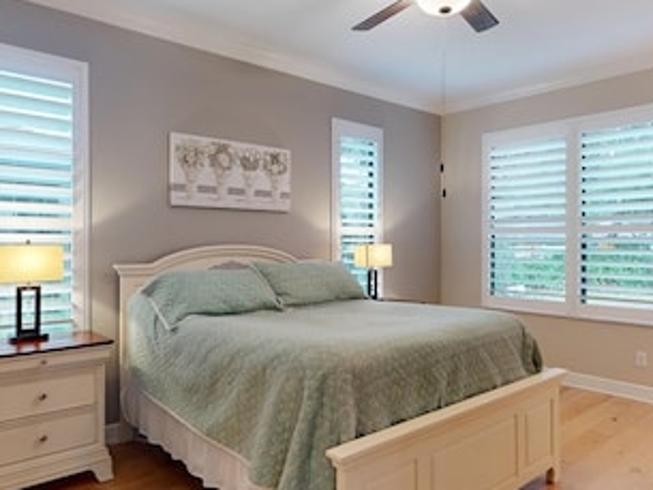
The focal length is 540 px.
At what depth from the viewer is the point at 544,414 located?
2643 millimetres

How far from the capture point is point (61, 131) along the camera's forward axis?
3.11m

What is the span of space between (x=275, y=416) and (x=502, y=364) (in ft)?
3.84

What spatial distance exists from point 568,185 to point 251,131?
2.66 m

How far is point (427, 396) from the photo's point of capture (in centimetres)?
216

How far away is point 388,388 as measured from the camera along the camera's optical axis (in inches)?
79.7

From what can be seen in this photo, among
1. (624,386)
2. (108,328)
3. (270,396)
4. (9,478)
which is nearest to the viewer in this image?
(270,396)

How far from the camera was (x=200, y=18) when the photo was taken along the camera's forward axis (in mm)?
3470

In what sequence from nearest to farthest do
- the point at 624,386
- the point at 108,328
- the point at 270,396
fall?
the point at 270,396, the point at 108,328, the point at 624,386

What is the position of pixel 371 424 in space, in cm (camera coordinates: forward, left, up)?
(192, -17, -65)

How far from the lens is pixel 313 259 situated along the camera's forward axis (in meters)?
4.31

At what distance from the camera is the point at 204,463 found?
2490mm

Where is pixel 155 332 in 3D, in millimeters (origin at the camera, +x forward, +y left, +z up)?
(2928, 921, -475)

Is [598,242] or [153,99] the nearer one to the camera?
[153,99]

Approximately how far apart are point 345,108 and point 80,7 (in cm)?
217

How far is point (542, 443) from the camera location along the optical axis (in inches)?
104

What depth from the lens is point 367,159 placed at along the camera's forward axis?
15.8 ft

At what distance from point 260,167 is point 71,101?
1.32 m

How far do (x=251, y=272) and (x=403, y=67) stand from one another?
7.32 ft

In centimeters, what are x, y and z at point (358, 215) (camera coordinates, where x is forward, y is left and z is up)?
(473, -29, 27)

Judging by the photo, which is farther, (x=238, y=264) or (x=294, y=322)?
(x=238, y=264)

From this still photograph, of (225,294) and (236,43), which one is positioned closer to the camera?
(225,294)

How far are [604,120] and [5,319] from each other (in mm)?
4382
